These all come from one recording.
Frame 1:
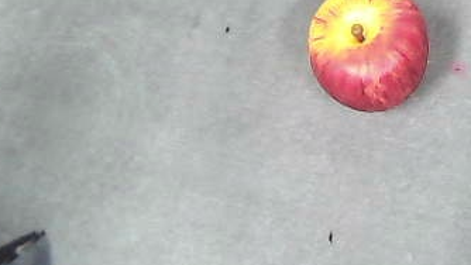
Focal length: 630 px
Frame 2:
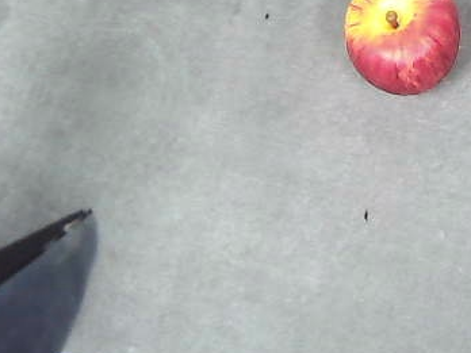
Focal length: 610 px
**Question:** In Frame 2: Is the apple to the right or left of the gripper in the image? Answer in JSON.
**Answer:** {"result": "right"}

